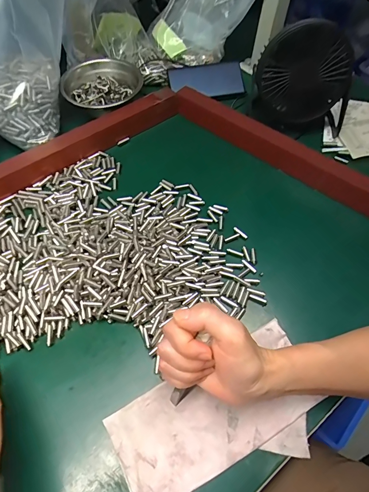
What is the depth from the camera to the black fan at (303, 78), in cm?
46.7
